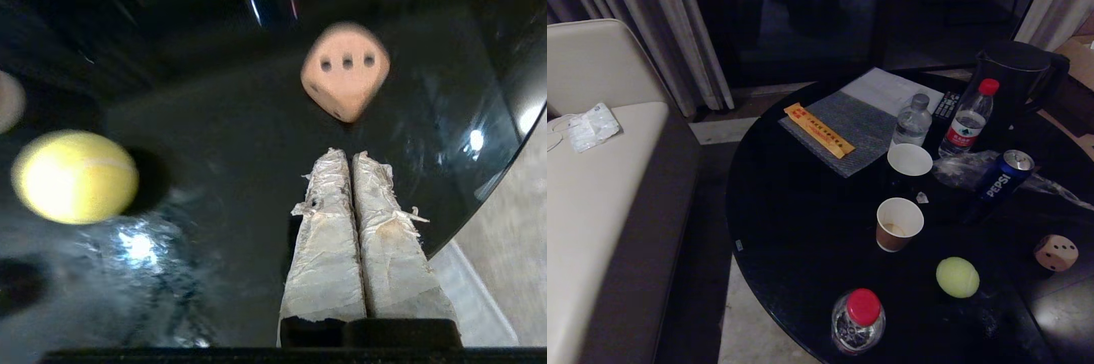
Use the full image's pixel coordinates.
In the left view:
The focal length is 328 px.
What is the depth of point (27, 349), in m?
0.26
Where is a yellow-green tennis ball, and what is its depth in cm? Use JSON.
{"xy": [74, 176], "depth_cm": 21.3}
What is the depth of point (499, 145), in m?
0.28
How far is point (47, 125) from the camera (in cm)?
27.4
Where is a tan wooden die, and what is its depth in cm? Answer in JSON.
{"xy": [346, 71], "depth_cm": 22.8}
